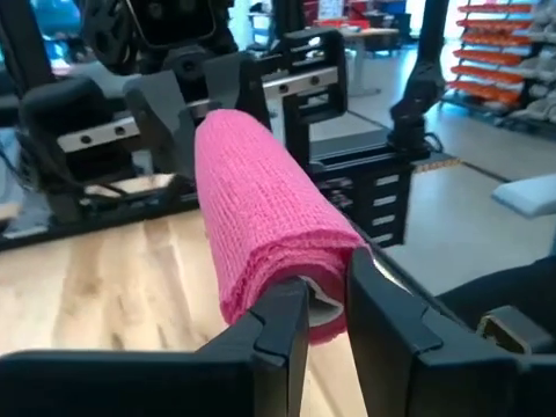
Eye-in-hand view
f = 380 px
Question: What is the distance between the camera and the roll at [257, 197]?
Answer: 124 millimetres.

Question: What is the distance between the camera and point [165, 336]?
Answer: 377 millimetres.

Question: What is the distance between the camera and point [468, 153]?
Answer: 2882 millimetres.

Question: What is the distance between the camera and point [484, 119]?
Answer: 3461 millimetres.

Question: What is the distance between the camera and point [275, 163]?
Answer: 142 millimetres.

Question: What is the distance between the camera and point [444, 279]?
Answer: 1611 millimetres.

